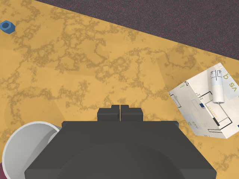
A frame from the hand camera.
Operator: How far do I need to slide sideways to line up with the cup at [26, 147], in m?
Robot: Close to 0.149 meters left.
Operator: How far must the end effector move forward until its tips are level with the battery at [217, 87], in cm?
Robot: 3.8 centimeters from the fingertips.
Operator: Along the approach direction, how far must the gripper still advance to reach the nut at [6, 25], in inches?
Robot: 7.9 inches along the approach axis.
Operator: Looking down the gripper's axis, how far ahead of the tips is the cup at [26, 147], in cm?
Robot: 3.2 centimeters from the fingertips.
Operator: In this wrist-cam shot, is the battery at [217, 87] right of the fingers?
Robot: yep
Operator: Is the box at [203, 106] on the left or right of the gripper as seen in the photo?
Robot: Going by the photo, right.
